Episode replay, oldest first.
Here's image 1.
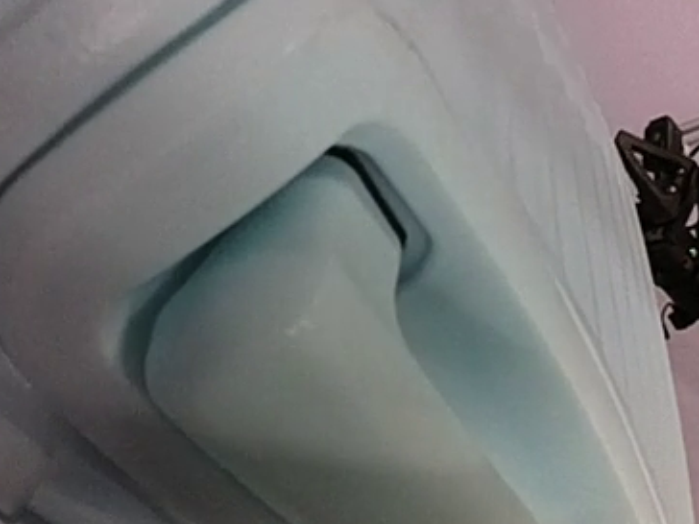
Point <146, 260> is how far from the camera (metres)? 0.07m
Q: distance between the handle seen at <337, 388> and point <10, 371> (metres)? 0.05m
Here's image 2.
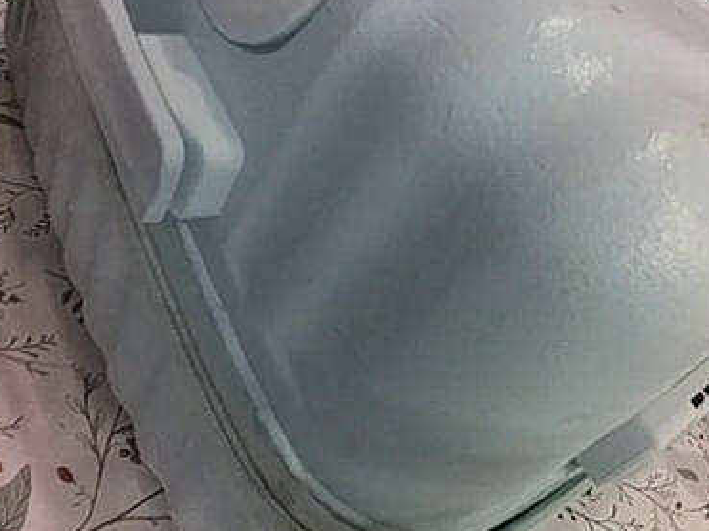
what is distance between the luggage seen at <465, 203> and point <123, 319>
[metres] 0.17m
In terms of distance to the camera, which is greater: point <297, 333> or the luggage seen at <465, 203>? Point <297, 333>
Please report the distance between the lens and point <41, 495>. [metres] 0.23m
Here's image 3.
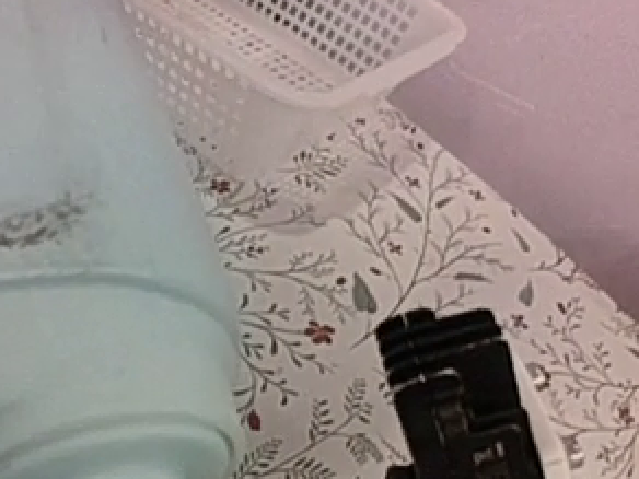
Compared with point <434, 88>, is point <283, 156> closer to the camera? Yes
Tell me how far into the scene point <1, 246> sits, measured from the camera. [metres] 0.09m
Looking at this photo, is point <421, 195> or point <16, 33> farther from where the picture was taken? Point <421, 195>
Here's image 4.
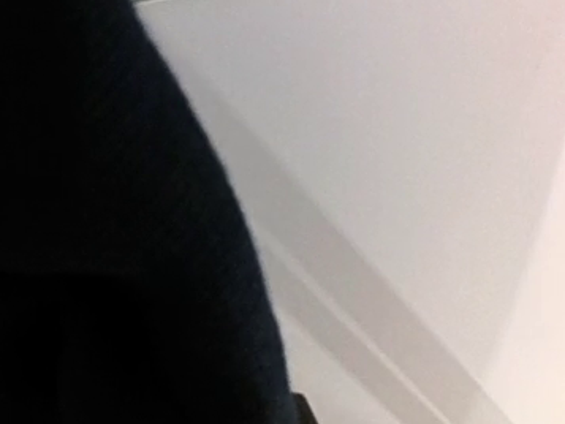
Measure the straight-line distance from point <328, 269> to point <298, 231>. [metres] 0.07m
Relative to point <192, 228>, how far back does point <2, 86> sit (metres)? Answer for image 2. 0.20m
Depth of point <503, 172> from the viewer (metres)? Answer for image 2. 0.10m
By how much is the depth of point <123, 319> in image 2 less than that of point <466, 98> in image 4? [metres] 0.54m
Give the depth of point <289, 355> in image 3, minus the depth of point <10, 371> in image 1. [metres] 0.33m
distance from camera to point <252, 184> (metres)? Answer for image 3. 0.51m
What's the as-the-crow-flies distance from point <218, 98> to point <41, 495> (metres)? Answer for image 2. 0.18m
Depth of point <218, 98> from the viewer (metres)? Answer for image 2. 0.15m
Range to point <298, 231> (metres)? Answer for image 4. 0.81m
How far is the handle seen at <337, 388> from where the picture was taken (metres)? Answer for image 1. 0.08m
